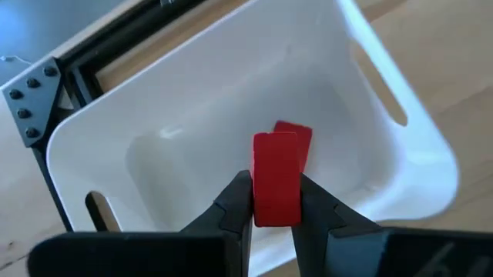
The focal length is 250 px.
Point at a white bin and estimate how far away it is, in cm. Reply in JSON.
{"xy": [185, 100], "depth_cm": 20.5}
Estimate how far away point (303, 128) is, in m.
0.196
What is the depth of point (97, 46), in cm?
22.4
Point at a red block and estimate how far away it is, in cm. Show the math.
Location: (275, 166)
Endpoints: (274, 133), (277, 225)
Size in the image = sqrt((277 - 274)**2 + (225 - 133)**2) = 92 px
Actual size ~ 3.0 cm
Depth = focal length * actual size / size in the image = 250 * 3.0 / 92 = 8.2 cm
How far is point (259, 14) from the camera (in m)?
0.143
